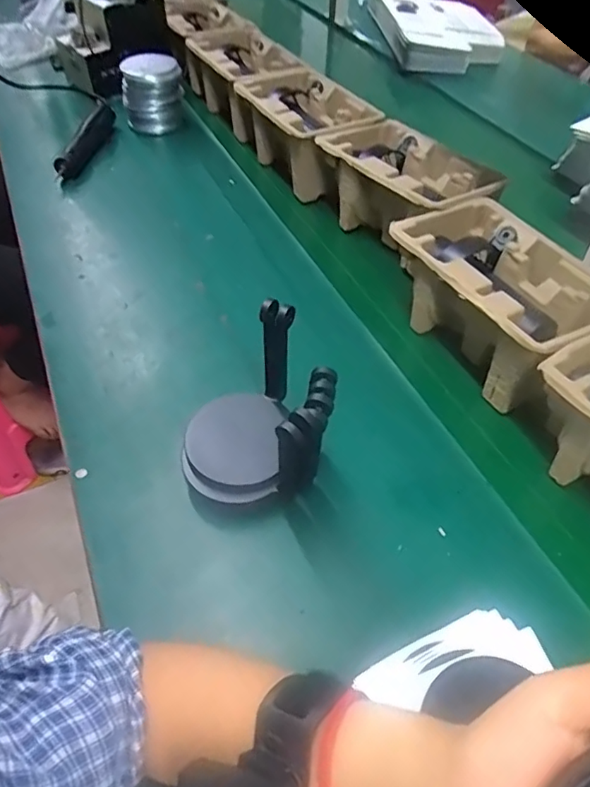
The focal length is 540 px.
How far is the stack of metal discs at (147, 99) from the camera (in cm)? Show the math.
Edges: (152, 53), (152, 136)
Physical size: about 14.5 cm
Size in pixels = 136 - 53 = 83 px
Depth = focal length * physical size / size in pixels = 540 * 14.5 / 83 = 94.3 cm
